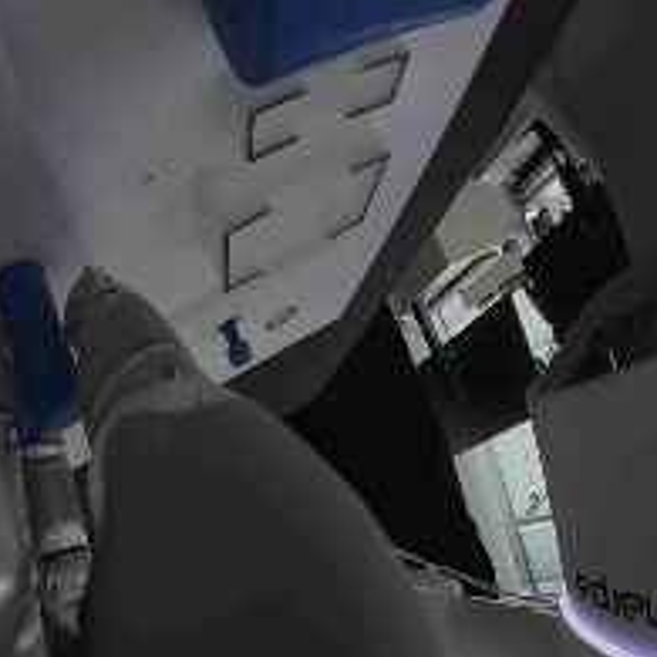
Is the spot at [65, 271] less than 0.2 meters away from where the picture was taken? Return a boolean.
True
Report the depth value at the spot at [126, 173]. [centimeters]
13 centimeters
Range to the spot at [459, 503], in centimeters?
140 centimeters
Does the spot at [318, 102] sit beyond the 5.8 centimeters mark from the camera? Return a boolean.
True
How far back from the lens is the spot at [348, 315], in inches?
17 inches
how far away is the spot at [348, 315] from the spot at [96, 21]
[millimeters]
359 millimeters
